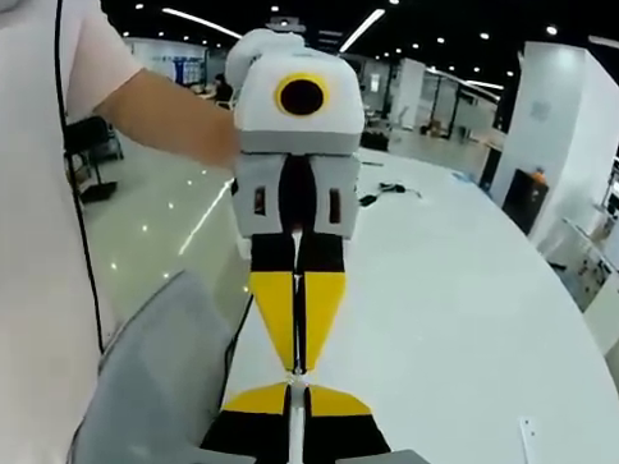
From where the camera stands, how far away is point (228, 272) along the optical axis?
77.15 inches

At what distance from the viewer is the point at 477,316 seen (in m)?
0.566

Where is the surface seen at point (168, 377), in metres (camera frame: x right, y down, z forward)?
(-0.193, 0.197, 0.294)

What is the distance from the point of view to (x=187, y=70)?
17.315 feet

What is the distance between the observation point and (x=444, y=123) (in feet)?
18.480

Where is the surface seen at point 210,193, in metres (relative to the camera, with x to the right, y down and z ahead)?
(-1.139, -0.459, 2.968)

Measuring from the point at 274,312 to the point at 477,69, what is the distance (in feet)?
22.352

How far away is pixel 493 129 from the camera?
284.4 centimetres

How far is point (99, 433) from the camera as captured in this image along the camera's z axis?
0.518 feet

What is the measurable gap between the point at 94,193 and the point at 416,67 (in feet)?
22.094

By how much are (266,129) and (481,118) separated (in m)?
6.982

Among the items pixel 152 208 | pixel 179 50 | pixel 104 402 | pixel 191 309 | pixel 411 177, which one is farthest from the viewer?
pixel 179 50

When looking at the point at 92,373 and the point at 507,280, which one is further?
the point at 507,280

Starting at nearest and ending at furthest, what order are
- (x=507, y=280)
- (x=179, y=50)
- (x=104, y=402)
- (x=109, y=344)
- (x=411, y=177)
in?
1. (x=104, y=402)
2. (x=109, y=344)
3. (x=507, y=280)
4. (x=411, y=177)
5. (x=179, y=50)

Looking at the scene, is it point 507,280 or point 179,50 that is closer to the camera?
point 507,280

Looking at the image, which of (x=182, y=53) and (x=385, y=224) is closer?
(x=385, y=224)

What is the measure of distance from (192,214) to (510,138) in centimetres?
375.0

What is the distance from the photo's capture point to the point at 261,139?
0.157m

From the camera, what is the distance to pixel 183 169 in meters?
3.493

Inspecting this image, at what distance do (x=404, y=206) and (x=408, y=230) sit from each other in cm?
19.2

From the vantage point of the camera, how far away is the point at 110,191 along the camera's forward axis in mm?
2751

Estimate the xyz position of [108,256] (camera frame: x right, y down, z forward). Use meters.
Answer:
(-1.740, 0.172, 1.865)

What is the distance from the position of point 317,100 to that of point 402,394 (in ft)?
1.513
